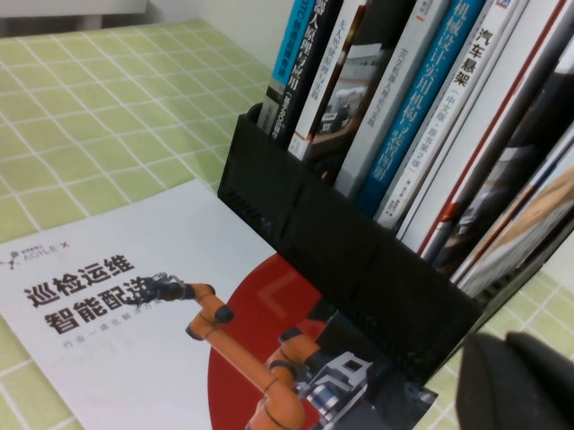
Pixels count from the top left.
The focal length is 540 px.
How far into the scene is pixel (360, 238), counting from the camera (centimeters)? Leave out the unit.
41.3

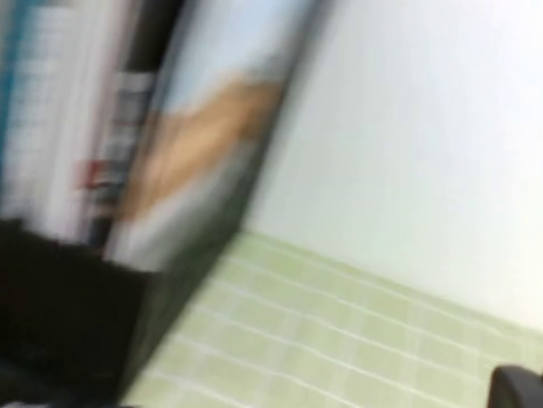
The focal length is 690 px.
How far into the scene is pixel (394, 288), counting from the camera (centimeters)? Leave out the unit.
62.6

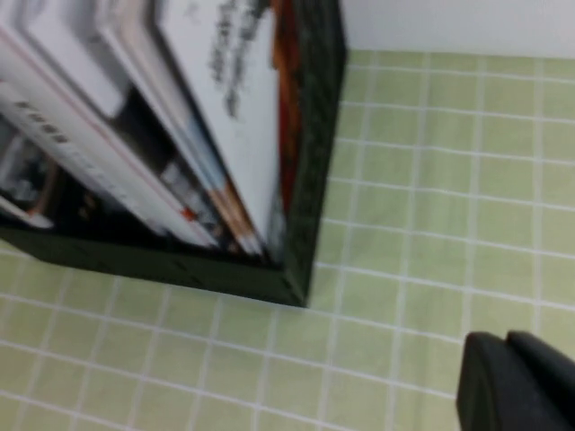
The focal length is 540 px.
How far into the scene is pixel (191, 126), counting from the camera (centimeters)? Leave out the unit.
25.4

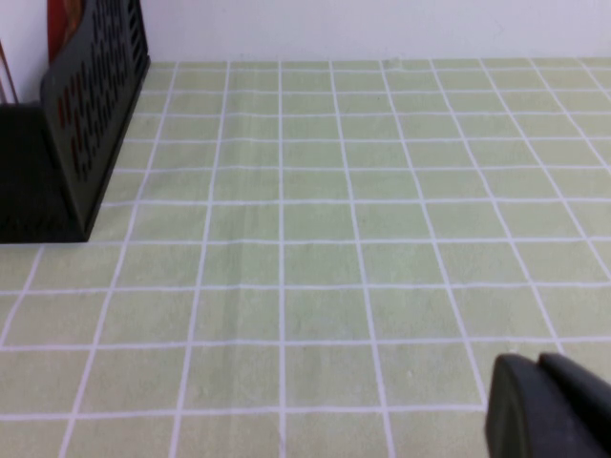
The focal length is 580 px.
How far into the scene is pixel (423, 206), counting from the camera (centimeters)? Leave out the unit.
40.0

